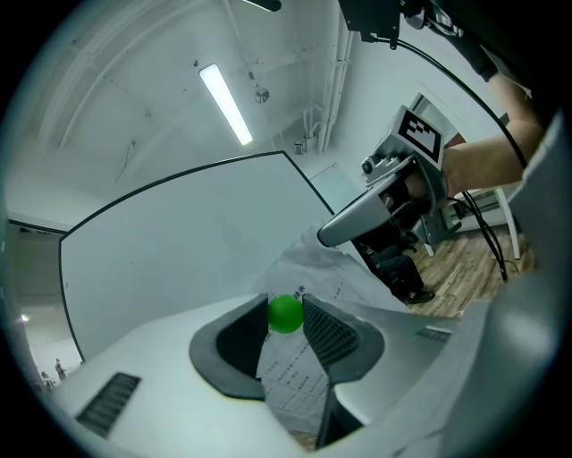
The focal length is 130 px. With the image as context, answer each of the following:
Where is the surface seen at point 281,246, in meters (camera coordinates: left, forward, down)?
(0.016, 0.450, 0.062)

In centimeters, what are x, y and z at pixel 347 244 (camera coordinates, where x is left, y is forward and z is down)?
(-26.8, 55.7, 7.3)

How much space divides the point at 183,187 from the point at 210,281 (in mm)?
351

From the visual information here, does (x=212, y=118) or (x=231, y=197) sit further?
(x=212, y=118)

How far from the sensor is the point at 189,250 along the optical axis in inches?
13.55

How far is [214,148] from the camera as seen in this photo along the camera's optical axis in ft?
7.29

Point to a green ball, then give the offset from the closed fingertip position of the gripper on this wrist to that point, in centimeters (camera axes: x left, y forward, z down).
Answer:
(284, 316), offset (0.9, -0.4, 2.4)

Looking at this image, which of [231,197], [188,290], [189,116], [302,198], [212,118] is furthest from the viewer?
[212,118]

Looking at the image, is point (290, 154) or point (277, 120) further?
point (290, 154)

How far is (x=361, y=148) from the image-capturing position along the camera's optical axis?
249.4cm

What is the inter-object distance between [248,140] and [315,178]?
179.3 cm

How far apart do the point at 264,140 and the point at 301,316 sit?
3.32 meters

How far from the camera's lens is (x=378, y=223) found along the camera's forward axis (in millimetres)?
118

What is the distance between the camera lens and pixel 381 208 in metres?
0.11

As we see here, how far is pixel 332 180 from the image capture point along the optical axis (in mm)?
3027

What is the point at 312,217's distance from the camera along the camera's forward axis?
552 millimetres

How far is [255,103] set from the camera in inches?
69.42

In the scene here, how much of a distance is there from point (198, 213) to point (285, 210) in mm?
312
